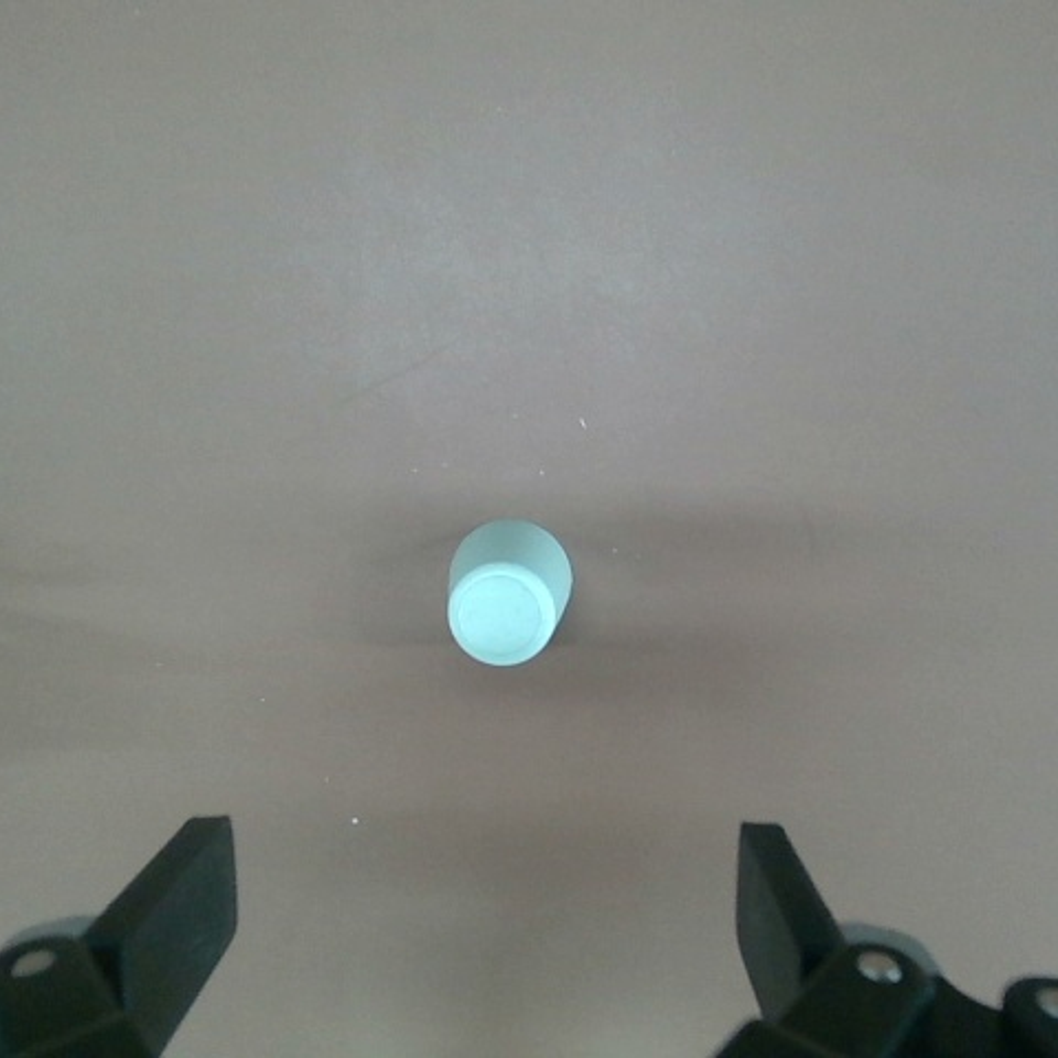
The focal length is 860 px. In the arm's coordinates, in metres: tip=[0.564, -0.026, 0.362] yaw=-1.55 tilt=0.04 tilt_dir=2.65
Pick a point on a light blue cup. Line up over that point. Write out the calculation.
Light blue cup: pixel (510, 571)
Going straight down, the gripper lands at: (537, 557)
Error right in the image ≈ -0.014 m
Error up in the image ≈ -0.003 m
Image right, in the arm's axes = (cos(yaw), sin(yaw)) = (cos(-1.55), sin(-1.55)) = (0.021, -1.000)
Image up, in the arm's axes = (-sin(yaw), cos(yaw)) = (1.000, 0.021)
Move = error right × image right + error up × image up = -0.014 × (0.021, -1.000) + (-0.003) × (1.000, 0.021) = (-0.003, 0.014) m
Target = tip + move = (0.564, -0.026) + (-0.003, 0.014) = (0.561, -0.012) m
Distance to move = √((-0.003)² + 0.014²) = 0.014 m
Already lined up (within 0.02 m)? 0.014 < 0.02, so yes
